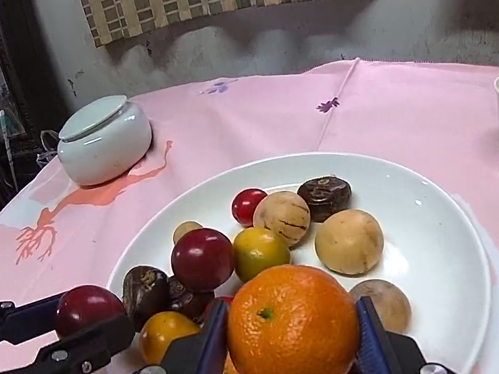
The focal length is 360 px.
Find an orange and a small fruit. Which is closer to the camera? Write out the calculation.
Orange: pixel (294, 339), depth ≈ 9.8 cm
Small fruit: pixel (281, 212), depth ≈ 24.4 cm
Depths: 9.8 < 24.4
Answer: orange
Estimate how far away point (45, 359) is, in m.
0.104
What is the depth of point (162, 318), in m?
0.187
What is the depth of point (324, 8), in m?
0.820
